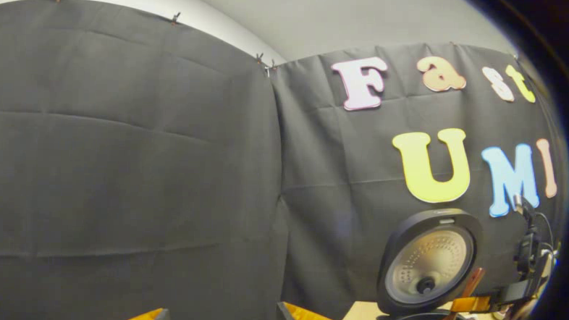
Query: Is pixel column 253, row 275 or is pixel column 334, row 34 the farther one from the camera? Tell me briefly.
Result: Pixel column 334, row 34 is more distant.
Query: Looking from the camera, how much further away is pixel column 289, row 90 than pixel column 420, row 187? Tell me briefly.
Result: About 0.451 metres.
Query: Tell me the distance between the camera and pixel column 257, row 218. Tell me briefly.
Result: It's 0.915 metres away.
Query: Is the gap between the camera and pixel column 363, row 167 smaller than 2 metres?
Result: Yes
Query: Pixel column 253, row 275 to pixel column 99, row 68, how far? Tell me briefly.
Result: About 1.043 metres apart.
Query: How far does the camera sit from pixel column 99, row 68? Tell me briefly.
Result: Approximately 0.522 metres.
Query: Pixel column 289, row 90 and pixel column 334, row 34: distance? Tell me briefly.
Result: Best guess: 2.212 metres.
